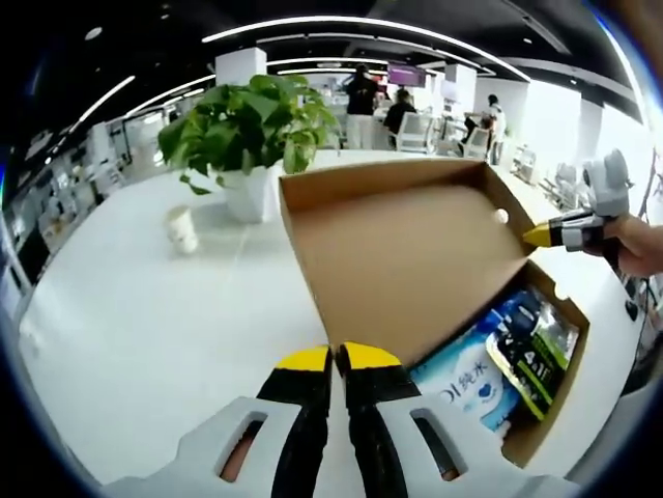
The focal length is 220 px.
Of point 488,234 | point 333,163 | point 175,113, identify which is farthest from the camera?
point 175,113

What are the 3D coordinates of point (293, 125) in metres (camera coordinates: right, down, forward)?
(-0.085, -0.231, 0.360)

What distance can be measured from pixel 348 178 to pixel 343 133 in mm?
2926

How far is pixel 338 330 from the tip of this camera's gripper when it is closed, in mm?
30

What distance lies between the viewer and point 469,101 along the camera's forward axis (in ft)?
13.91

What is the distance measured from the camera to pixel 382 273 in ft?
0.58

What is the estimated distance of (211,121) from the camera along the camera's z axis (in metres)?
0.28

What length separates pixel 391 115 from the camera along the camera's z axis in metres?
2.32

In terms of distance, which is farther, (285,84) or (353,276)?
(285,84)

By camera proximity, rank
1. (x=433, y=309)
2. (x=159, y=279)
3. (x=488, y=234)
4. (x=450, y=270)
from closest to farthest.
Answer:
(x=433, y=309)
(x=450, y=270)
(x=488, y=234)
(x=159, y=279)

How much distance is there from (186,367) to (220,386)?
57 mm

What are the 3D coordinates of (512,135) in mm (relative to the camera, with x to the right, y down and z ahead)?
(3509, -2285, 2956)

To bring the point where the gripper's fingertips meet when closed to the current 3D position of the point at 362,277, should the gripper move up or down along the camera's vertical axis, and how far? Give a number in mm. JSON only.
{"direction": "up", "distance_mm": 27}

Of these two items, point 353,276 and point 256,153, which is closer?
point 353,276

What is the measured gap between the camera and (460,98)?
9.375ft

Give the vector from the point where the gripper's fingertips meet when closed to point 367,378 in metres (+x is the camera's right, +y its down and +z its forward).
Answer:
(0.013, 0.000, -0.050)

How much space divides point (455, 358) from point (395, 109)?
2823mm

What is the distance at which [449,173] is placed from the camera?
0.25 meters

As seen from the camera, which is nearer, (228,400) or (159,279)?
(228,400)

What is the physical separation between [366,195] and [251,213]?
0.990ft

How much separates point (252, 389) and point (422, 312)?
0.20 meters

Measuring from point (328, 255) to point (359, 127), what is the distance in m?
2.73

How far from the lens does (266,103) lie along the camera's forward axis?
0.24 m

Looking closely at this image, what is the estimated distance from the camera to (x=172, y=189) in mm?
654

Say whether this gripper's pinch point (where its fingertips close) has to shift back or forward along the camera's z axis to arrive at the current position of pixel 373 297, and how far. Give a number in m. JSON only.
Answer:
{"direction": "forward", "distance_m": 0.043}

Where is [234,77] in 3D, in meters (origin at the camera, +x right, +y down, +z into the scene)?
(-2.364, -3.860, 3.410)

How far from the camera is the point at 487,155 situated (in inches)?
95.17
